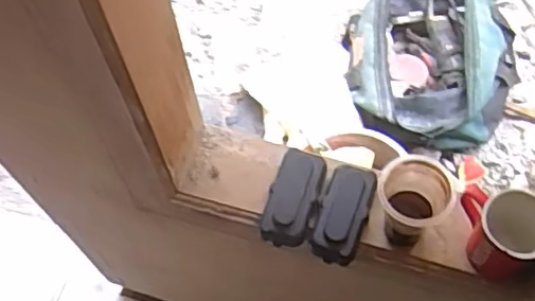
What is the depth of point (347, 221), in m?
0.623
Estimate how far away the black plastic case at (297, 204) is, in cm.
64.7
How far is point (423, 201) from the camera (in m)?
0.582
